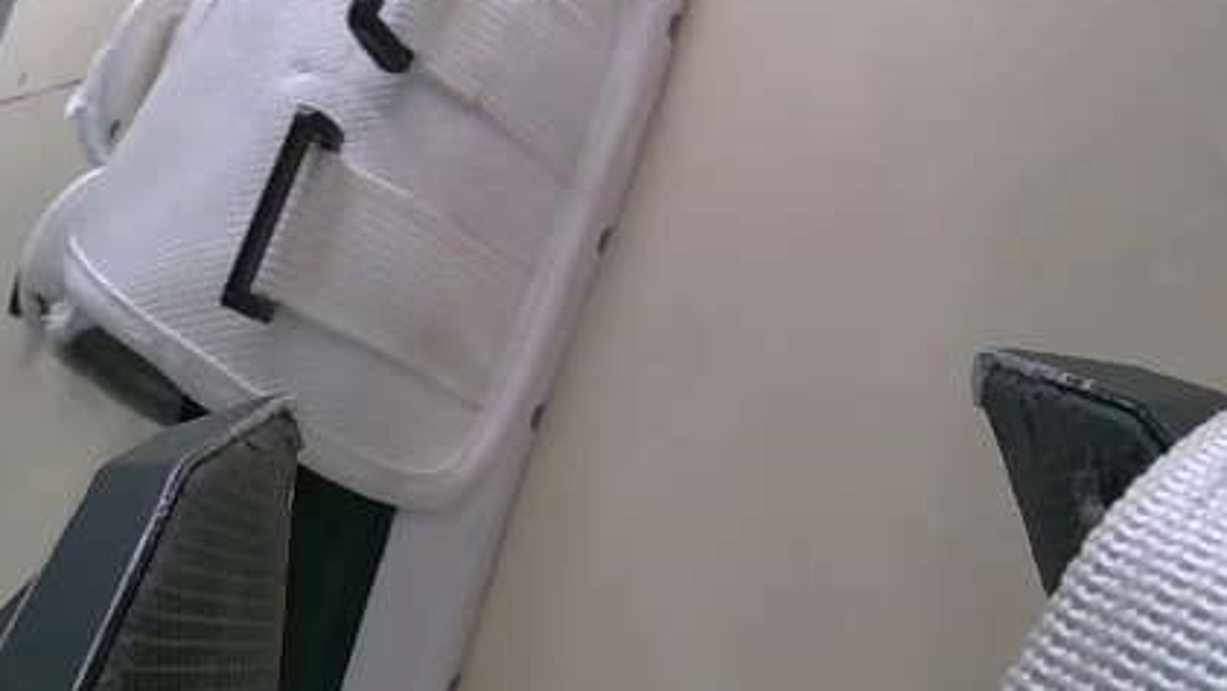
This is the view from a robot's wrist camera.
The estimated width of the white fabric strap located at (362, 258) is 1in.
